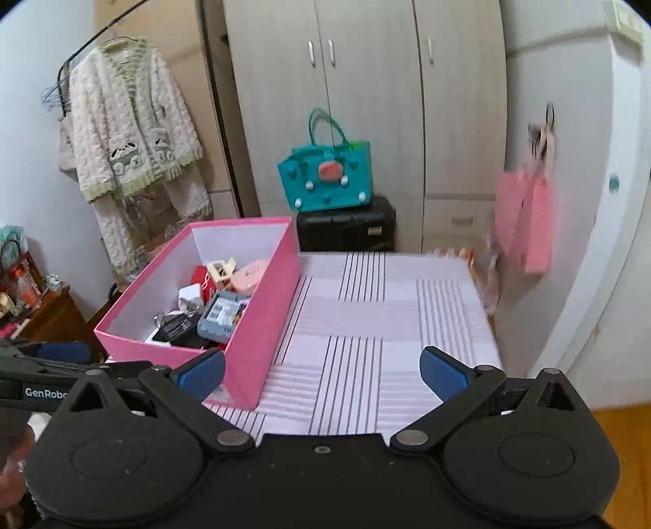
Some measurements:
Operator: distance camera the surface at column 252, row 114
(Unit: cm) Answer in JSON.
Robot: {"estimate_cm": 105.0}
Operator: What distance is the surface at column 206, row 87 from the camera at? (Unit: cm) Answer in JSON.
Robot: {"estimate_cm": 105.9}
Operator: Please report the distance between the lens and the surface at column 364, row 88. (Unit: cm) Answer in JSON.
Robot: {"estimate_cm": 94.3}
